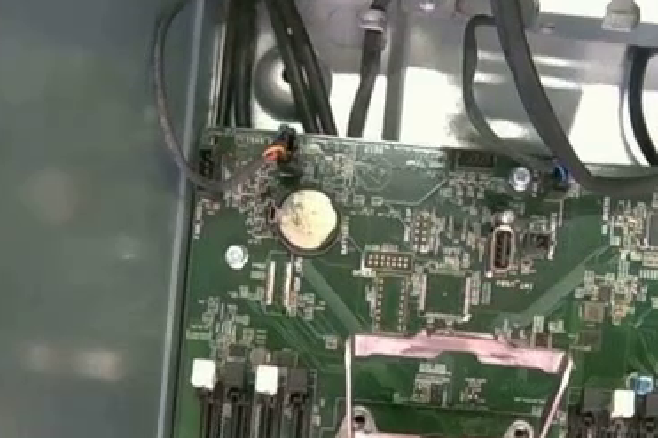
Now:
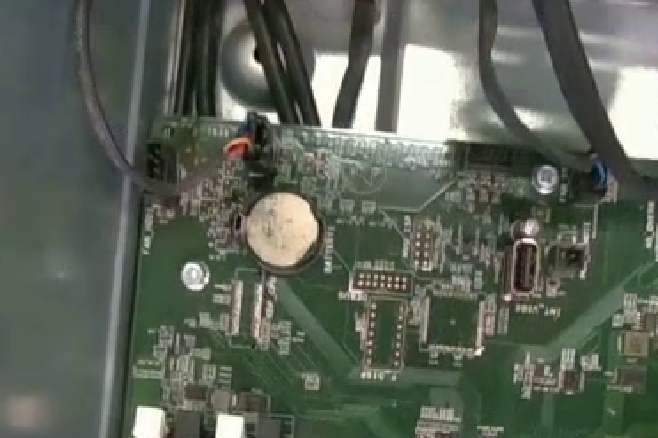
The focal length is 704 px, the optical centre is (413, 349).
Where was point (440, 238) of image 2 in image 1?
[435, 226]
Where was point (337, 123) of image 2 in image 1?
[351, 132]
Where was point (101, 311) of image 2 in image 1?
[164, 284]
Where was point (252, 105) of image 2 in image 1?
[281, 117]
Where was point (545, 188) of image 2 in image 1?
[520, 186]
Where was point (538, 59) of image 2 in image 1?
[510, 85]
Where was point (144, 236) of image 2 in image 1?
[195, 224]
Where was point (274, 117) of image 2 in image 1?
[299, 128]
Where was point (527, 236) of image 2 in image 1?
[504, 224]
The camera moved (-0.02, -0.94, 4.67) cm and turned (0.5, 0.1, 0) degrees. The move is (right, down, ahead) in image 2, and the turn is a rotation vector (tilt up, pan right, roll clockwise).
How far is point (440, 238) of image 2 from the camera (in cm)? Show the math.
Same point in image 1: (435, 226)
Lens distortion: small
Corrected for the turn = (435, 226) rotated by (-0.5, -0.1, 0) degrees = (434, 232)
Parallax in x = 434 - 440 = -6 px, too small to triangulate
Depth by eye: about 19.7 cm
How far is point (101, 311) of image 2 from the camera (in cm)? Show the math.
Same point in image 1: (164, 284)
Lens distortion: small
Corrected for the turn = (164, 284) rotated by (-0.5, -0.1, 0) degrees = (163, 290)
Parallax in x = 163 - 101 = 62 px
Pixels from centre = 163 - 413 = -250 px
Depth = (focal length * move right - pixels from centre * move ahead) / parallax = (704 * (-0.02) - (-250) * 4.67) / 62 = (-14.08 - (-1167.5)) / 62 = 1153.42 / 62 = 18.6 cm
